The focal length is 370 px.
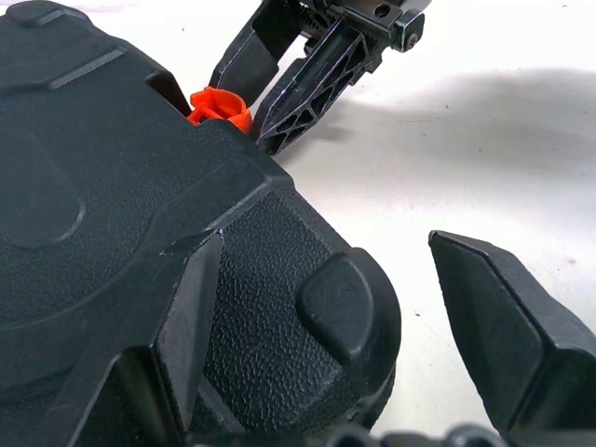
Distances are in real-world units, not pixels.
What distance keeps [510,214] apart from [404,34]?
0.301ft

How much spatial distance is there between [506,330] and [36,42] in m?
0.215

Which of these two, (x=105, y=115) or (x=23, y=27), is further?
(x=23, y=27)

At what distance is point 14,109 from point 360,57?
144 millimetres

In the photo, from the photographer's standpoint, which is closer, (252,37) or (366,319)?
(366,319)

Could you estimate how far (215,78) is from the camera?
6.76 inches

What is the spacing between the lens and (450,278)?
92 mm

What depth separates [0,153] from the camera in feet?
0.423

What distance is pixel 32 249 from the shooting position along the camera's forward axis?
10.9 cm

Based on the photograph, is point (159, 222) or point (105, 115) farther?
point (105, 115)

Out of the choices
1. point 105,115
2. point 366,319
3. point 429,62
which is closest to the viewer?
point 366,319

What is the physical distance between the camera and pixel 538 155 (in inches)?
7.25

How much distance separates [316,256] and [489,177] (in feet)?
0.385

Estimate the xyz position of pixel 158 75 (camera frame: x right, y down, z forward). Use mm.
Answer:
(-58, -63, 153)

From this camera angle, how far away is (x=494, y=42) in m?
0.235

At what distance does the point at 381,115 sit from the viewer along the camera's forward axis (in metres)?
0.199

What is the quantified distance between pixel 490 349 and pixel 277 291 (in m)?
0.053

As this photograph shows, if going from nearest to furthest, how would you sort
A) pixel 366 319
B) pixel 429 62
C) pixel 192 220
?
pixel 366 319 → pixel 192 220 → pixel 429 62

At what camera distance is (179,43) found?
0.231 meters

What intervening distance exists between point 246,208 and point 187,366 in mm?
54

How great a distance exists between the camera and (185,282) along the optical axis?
7.6 centimetres

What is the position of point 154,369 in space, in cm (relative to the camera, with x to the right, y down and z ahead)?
(-2.4, 2.4, 6.2)

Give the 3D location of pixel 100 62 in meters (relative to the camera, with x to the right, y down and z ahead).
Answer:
(-0.086, -0.071, 0.159)
